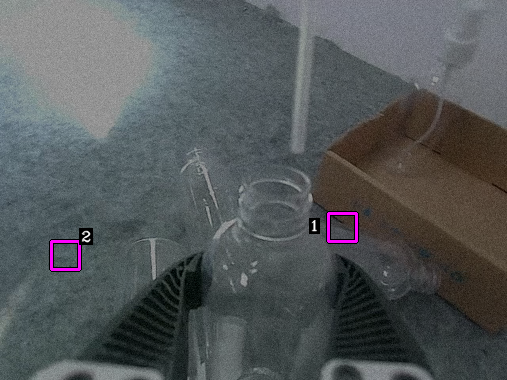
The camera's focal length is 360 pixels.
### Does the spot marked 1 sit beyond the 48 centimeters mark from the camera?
no

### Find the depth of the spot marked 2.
about 24.1 centimeters

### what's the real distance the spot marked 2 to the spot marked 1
about 20.0 centimeters

